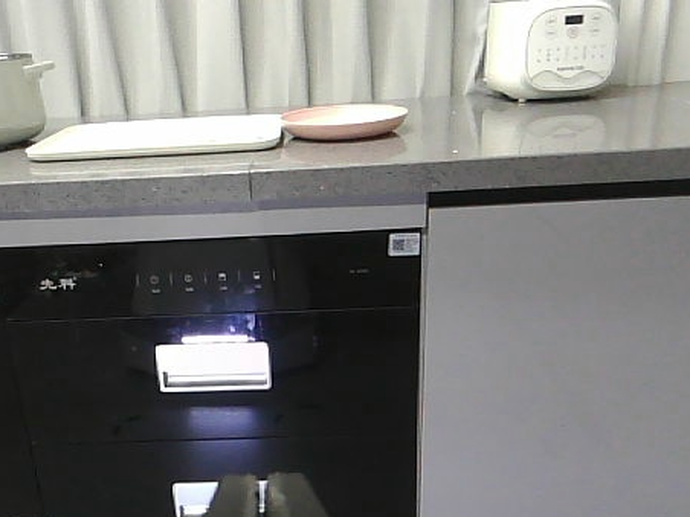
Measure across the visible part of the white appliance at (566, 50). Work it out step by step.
Physical span ≈ 21.7 cm
Endpoints: (486, 50), (614, 50)
Span in pixels = 614 − 486 = 128 px
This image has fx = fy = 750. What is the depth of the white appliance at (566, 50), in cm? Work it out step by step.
Depth = focal length × physical span ÷ span in pixels = 750 × 21.7 ÷ 128 = 127.1 cm
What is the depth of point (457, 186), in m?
0.95
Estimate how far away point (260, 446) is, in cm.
114.3
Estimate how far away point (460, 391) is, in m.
1.08
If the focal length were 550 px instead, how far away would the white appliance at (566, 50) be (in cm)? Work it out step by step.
Depth = focal length × physical span ÷ span in pixels = 550 × 21.7 ÷ 128 = 93.2 cm
